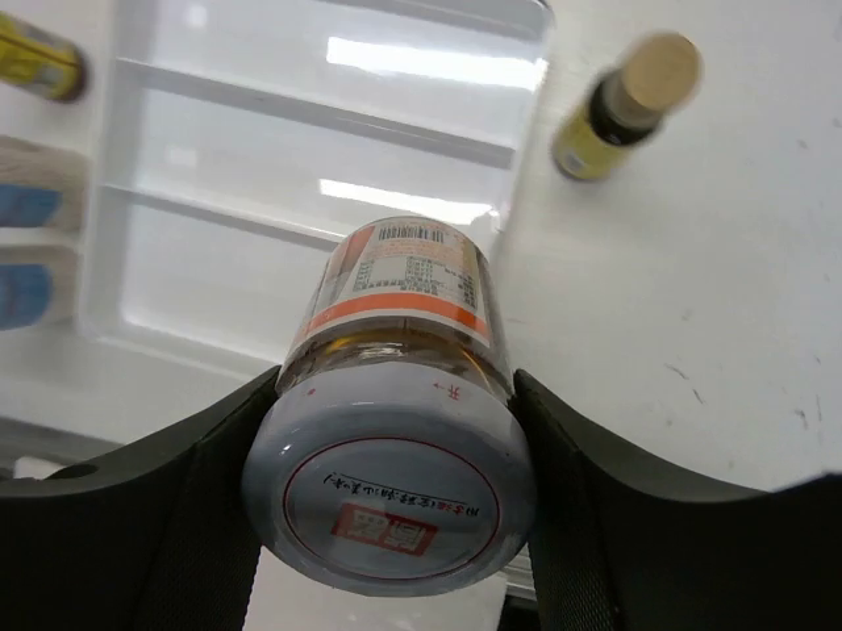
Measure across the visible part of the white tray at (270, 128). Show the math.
Actual size ≈ 27.6 cm
Opposite edges: (92, 188), (512, 188)
Size in pixels = 512 - 92 = 420 px
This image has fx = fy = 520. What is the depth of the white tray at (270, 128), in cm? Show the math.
Distance from the camera = focal length × actual size / size in pixels = 520 × 27.6 / 420 = 34.2 cm
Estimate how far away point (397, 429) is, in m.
0.092
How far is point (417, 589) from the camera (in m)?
0.116
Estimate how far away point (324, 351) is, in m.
0.108
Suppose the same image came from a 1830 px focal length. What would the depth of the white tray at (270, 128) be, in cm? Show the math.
Distance from the camera = focal length × actual size / size in pixels = 1830 × 27.6 / 420 = 120.3 cm
